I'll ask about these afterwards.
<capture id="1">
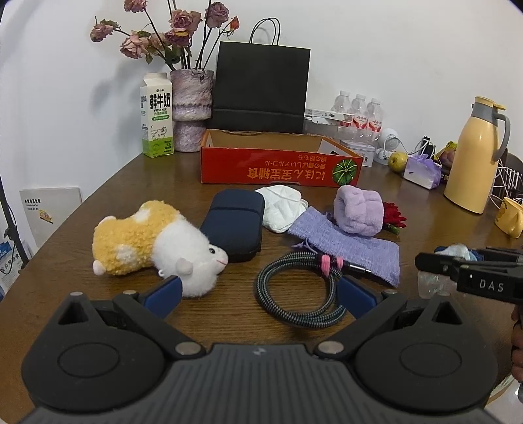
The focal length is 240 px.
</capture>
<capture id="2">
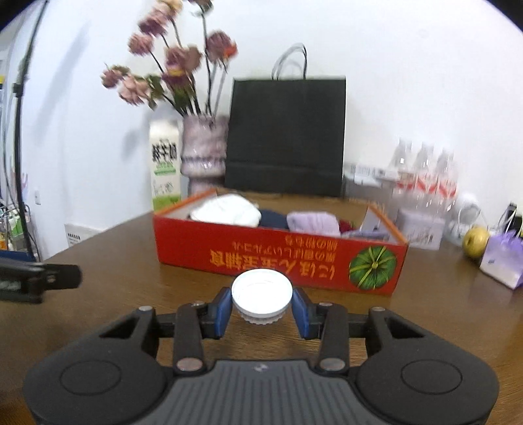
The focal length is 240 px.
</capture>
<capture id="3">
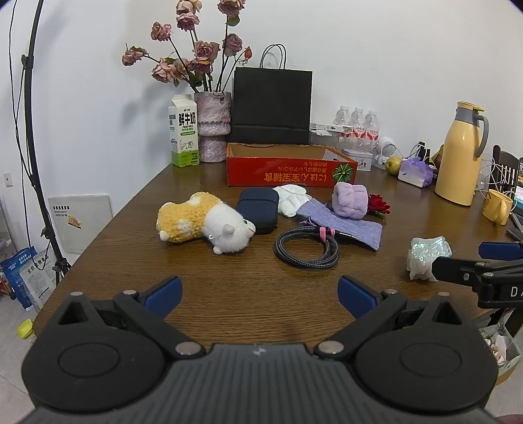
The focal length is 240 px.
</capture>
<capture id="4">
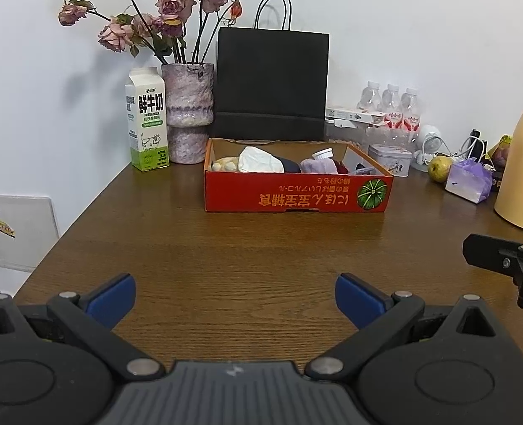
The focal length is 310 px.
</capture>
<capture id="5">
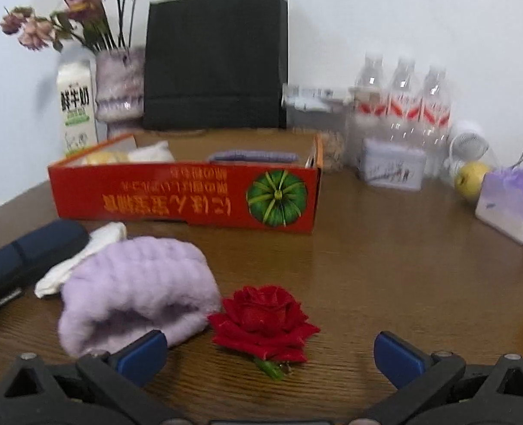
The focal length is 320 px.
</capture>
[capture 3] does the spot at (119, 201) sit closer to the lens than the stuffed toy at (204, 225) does nope
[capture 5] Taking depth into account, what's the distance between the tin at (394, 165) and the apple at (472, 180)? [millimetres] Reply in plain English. Just about 129 mm.
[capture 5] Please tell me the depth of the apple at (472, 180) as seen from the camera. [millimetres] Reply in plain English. About 413 mm.
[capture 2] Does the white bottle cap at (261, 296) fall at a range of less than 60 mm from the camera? nope
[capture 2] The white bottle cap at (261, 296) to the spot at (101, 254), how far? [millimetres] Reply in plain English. Approximately 346 mm.
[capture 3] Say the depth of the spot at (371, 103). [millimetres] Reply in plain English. About 832 mm from the camera.
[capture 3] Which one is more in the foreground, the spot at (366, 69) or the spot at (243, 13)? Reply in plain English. the spot at (243, 13)
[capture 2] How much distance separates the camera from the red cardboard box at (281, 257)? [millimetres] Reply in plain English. Roughly 285 mm.
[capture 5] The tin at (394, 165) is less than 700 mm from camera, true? yep
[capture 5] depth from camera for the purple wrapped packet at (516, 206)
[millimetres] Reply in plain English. It's roughly 325 mm from the lens.
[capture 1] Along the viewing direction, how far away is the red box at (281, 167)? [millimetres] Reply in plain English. About 457 mm.
